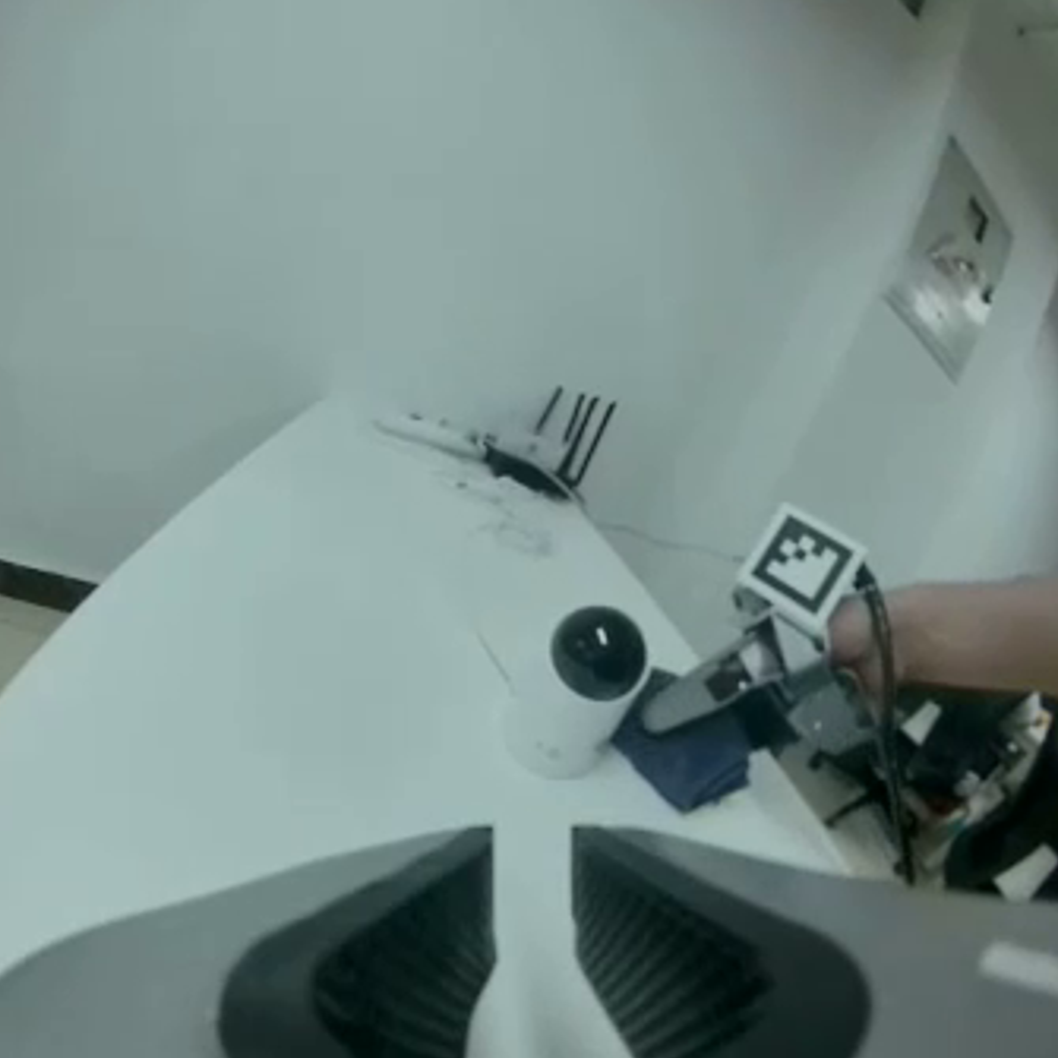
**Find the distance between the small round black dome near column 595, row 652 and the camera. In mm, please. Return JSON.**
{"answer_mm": 262}

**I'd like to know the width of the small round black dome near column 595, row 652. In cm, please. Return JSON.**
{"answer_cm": 5.2}

